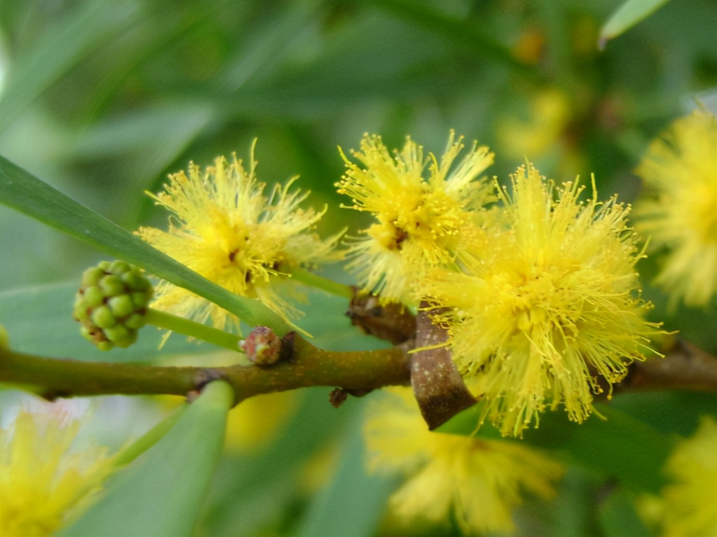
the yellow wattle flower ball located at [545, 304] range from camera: 51 mm
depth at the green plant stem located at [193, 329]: 49 mm
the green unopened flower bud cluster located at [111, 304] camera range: 48 mm
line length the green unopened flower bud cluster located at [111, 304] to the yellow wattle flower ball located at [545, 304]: 21 mm
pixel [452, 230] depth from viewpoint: 52 mm
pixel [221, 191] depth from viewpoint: 57 mm
